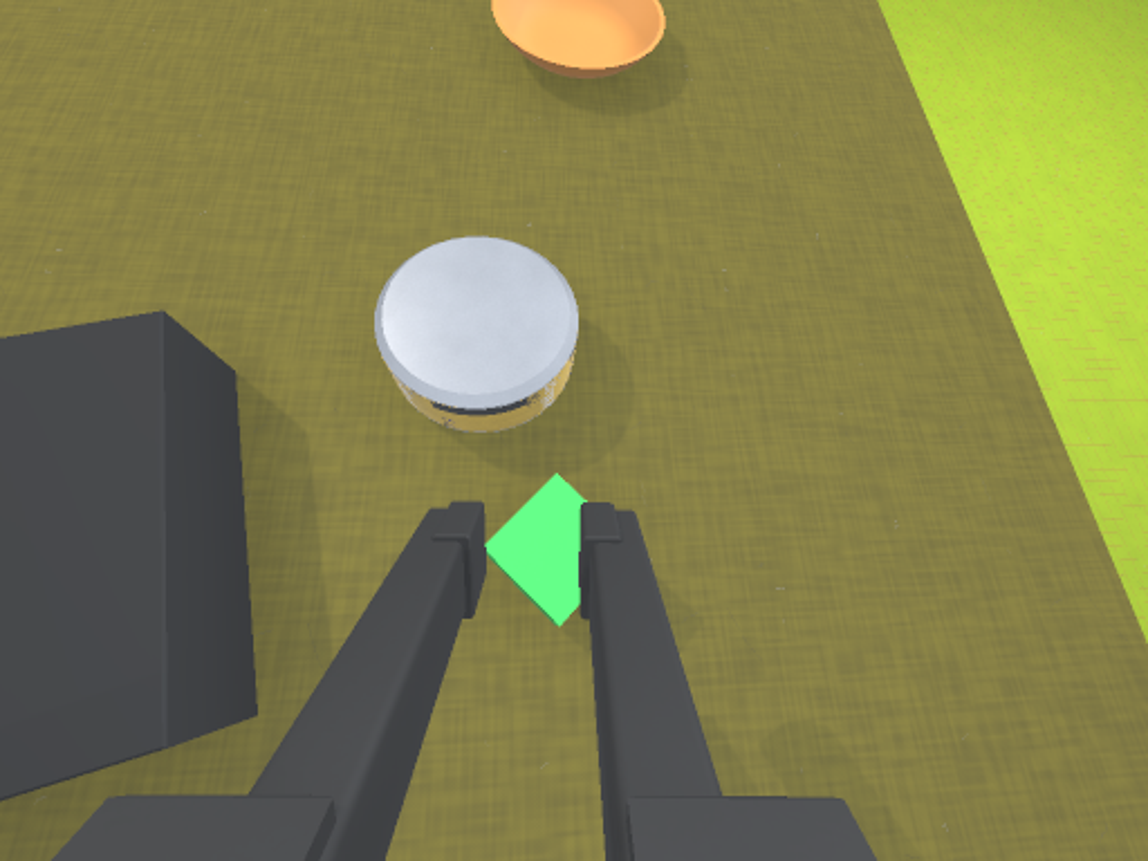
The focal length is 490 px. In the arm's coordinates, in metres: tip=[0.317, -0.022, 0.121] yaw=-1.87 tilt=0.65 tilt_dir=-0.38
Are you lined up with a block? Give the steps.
Block: pixel (543, 550)
Going straight down, the gripper lands at: (531, 557)
Error right in the picture ≈ 0.004 m
Error up in the picture ≈ 0.002 m
Picture right, in the arm's axes = (cos(yaw), sin(yaw)) = (cos(-1.87), sin(-1.87)) = (-0.295, -0.956)
Picture up, in the arm's axes = (-sin(yaw), cos(yaw)) = (0.956, -0.295)
Move = error right × picture right + error up × picture up = 0.004 × (-0.295, -0.956) + 0.002 × (0.956, -0.295) = (0.001, -0.004) m
New position = tip + move = (0.317, -0.022) + (0.001, -0.004) = (0.318, -0.026) m
Distance to move = √(0.001² + (-0.004)²) = 0.004 m
Lined up (within 0.02 m)? 0.004 < 0.02, so yes
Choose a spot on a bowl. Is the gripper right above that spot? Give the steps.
Bowl: pixel (581, 32)
Going straight down, the gripper lands at: (531, 557)
Error right in the picture ≈ 0.020 m
Error up in the picture ≈ 0.342 m
Picture right, in the arm's axes = (cos(yaw), sin(yaw)) = (cos(-1.87), sin(-1.87)) = (-0.295, -0.956)
Picture up, in the arm's axes = (-sin(yaw), cos(yaw)) = (0.956, -0.295)
Move = error right × picture right + error up × picture up = 0.020 × (-0.295, -0.956) + 0.342 × (0.956, -0.295) = (0.321, -0.120) m
New position = tip + move = (0.317, -0.022) + (0.321, -0.120) = (0.638, -0.142) m
Distance to move = √(0.321² + (-0.120)²) = 0.343 m
Lined up (within 0.02 m)? 0.343 ≥ 0.02, so no
